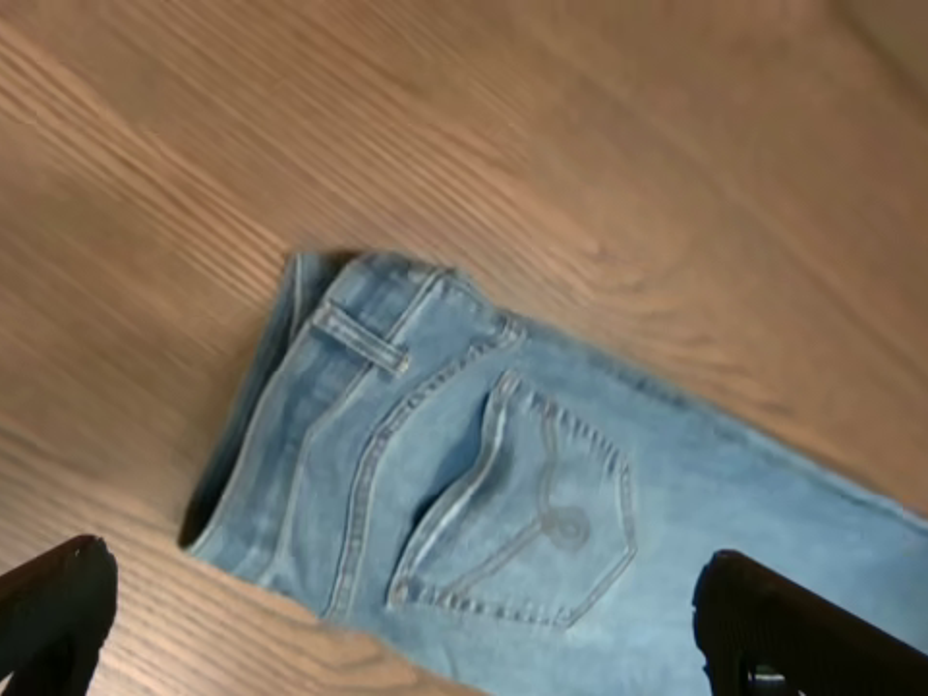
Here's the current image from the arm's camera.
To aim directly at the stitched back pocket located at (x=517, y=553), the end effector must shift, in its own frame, down.
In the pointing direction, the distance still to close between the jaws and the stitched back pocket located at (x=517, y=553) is 0.224 m.
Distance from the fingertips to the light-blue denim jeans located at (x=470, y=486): 0.293 m.
